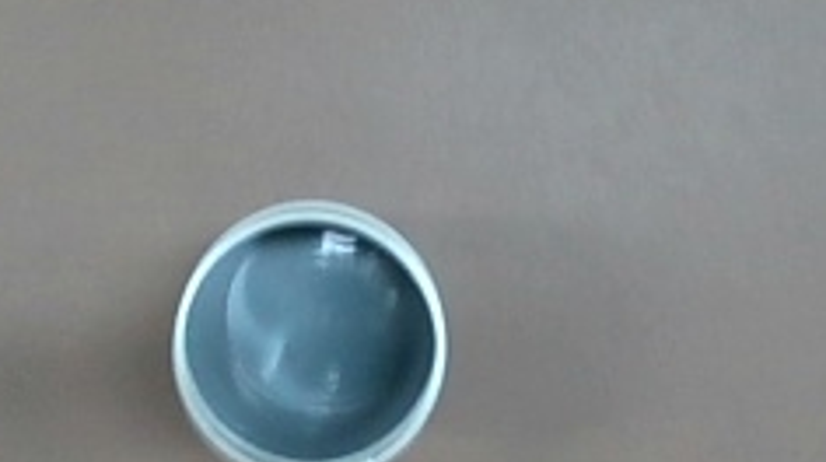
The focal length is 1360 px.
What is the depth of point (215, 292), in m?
0.465
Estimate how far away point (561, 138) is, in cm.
49.3
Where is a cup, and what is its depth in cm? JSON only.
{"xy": [313, 337], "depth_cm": 49.4}
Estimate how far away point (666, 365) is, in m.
0.507
